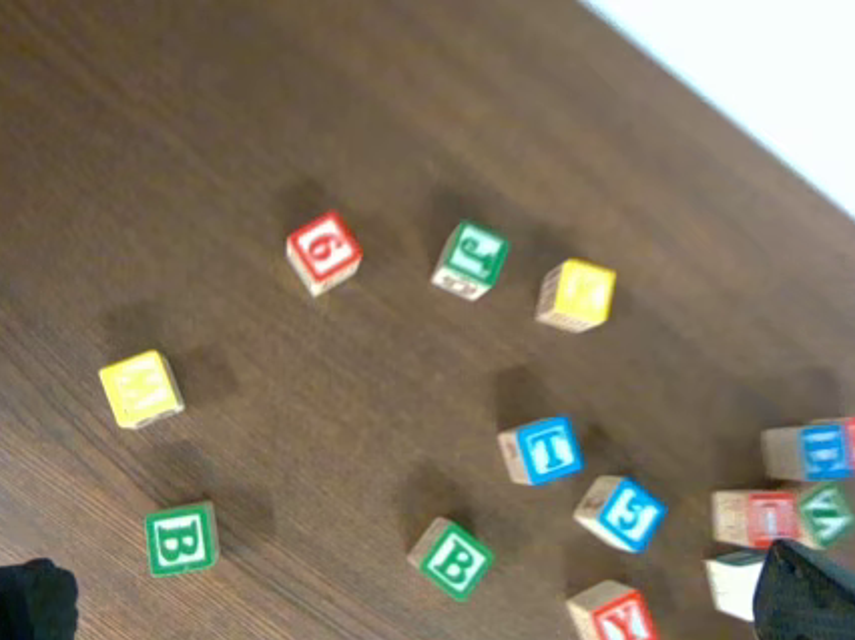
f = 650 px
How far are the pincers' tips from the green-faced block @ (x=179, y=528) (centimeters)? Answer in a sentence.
From the end effector fingertips to the green-faced block @ (x=179, y=528) it is 25.2 centimeters.
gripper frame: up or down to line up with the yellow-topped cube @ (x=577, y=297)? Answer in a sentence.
In the tool frame, pointing straight at the yellow-topped cube @ (x=577, y=297) requires the gripper to move down.
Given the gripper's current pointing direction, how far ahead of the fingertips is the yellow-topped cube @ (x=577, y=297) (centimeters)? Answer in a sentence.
The approach depth from the fingertips to the yellow-topped cube @ (x=577, y=297) is about 27.6 centimeters.
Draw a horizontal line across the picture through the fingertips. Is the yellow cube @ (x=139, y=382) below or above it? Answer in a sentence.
In the picture, the yellow cube @ (x=139, y=382) is above the fingertips.
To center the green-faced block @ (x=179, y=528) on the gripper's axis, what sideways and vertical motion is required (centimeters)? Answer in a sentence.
The sideways and vertical offset from the gripper's axis to the green-faced block @ (x=179, y=528) is 10.6 centimeters left and 14.2 centimeters down.
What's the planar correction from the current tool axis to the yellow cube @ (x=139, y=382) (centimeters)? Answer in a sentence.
In gripper coordinates, pointing the fingers straight at the yellow cube @ (x=139, y=382) calls for a shift of 12.8 centimeters left and 8.0 centimeters down.
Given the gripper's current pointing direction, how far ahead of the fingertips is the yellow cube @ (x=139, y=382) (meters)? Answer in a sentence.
Along the gripper's pointing direction, the yellow cube @ (x=139, y=382) lies ahead of the fingertips by 0.217 meters.
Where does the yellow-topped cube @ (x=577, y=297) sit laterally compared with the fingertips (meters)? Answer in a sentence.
With respect to the gripper tips, the lateral displacement of the yellow-topped cube @ (x=577, y=297) is 0.102 meters right.
